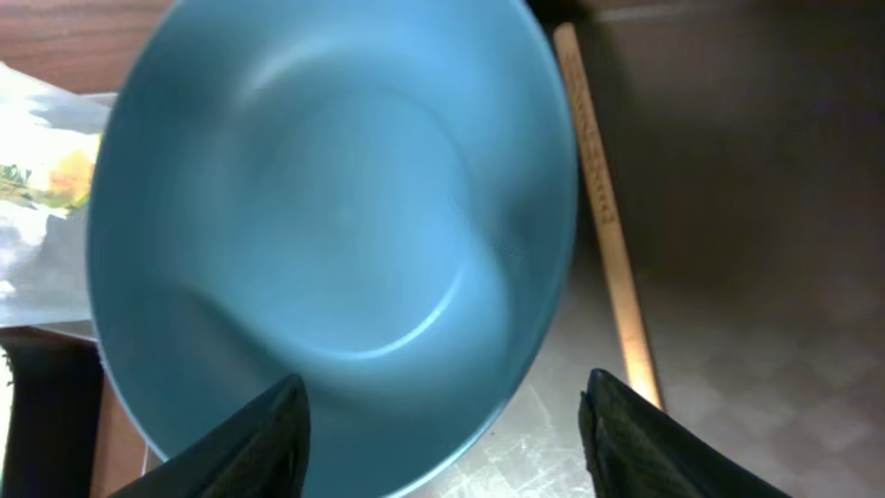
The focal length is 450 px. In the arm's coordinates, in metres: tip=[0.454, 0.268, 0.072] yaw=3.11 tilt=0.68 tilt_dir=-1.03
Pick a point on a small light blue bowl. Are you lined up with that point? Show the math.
Small light blue bowl: pixel (333, 208)
Spot straight below the gripper: (495, 381)
Gap right in the image ≈ -0.081 m
Gap up in the image ≈ 0.064 m
Image right, in the arm's axes = (cos(yaw), sin(yaw)) = (cos(3.11), sin(3.11)) = (-1.000, 0.032)
Image up, in the arm's axes = (-sin(yaw), cos(yaw)) = (-0.032, -1.000)
Move = gap right × image right + gap up × image up = -0.081 × (-1.000, 0.032) + 0.064 × (-0.032, -1.000) = (0.079, -0.067) m
Goal = tip + move = (0.454, 0.268) + (0.079, -0.067) = (0.533, 0.201) m
Distance to move = √(0.079² + (-0.067)²) = 0.104 m
Lined up (within 0.02 m)? 0.104 ≥ 0.02, so no
